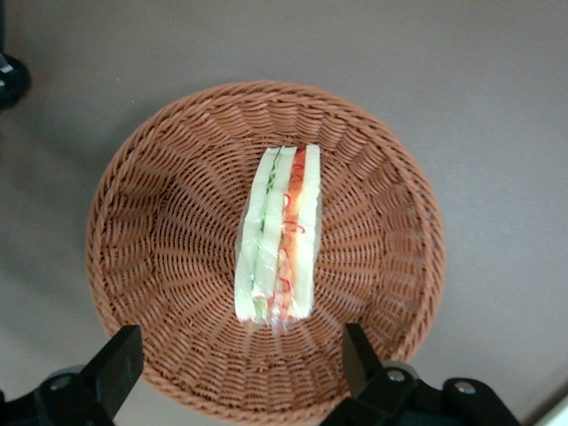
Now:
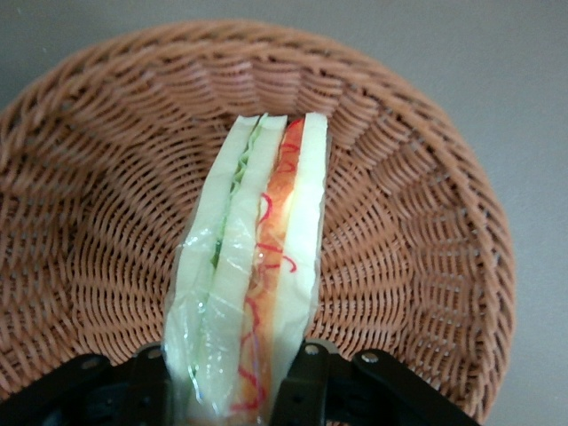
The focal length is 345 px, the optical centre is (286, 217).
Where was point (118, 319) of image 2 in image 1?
[186, 275]
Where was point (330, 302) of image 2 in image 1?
[327, 253]
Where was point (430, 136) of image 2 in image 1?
[378, 139]
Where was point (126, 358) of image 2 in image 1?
[192, 302]
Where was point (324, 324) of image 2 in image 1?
[324, 269]
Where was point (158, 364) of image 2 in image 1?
on the gripper
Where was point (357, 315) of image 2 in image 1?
[346, 262]
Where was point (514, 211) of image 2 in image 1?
[452, 185]
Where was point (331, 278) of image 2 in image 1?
[327, 237]
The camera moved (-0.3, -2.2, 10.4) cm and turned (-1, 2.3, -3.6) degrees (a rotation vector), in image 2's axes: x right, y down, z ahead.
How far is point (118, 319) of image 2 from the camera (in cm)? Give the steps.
Same point in image 1: (186, 275)
Lens distortion: small
Corrected for the turn = (186, 275) rotated by (1, -2.3, 3.6) degrees = (168, 263)
Shift in y = 263 - 319 = -56 px
Pixels from centre = 263 - 217 = 46 px
Depth = (focal length * move down - pixels from centre * move ahead) / shift = (345 * (-2.2) - 46 * 10.4) / (-56) = (-759 - 478.4) / (-56) = -1237.4 / (-56) = 22.1 cm
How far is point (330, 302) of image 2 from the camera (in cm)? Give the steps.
Same point in image 1: (327, 253)
Lens distortion: small
Corrected for the turn = (327, 253) rotated by (1, -2.3, 3.6) degrees = (311, 249)
Shift in y = 249 - 302 = -53 px
Pixels from centre = 249 - 217 = 32 px
Depth = (focal length * move down - pixels from centre * move ahead) / shift = (345 * (-2.2) - 32 * 10.4) / (-53) = (-759 - 332.8) / (-53) = -1091.8 / (-53) = 20.6 cm
